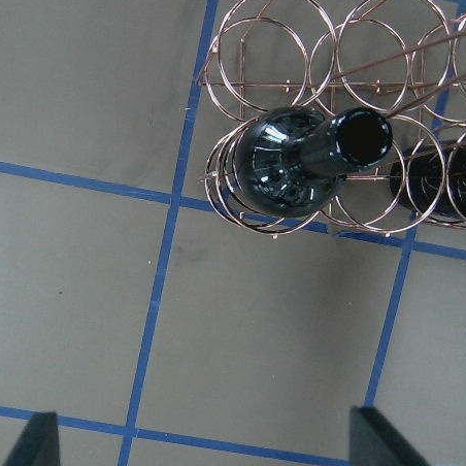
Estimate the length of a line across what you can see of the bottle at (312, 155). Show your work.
Physical size ≈ 6.4 cm
Opposite edges: (312, 109), (312, 212)
Size in pixels = 212 − 109 = 103 px
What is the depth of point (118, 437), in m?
0.484
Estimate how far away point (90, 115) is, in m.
0.446
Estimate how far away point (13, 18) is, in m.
0.433
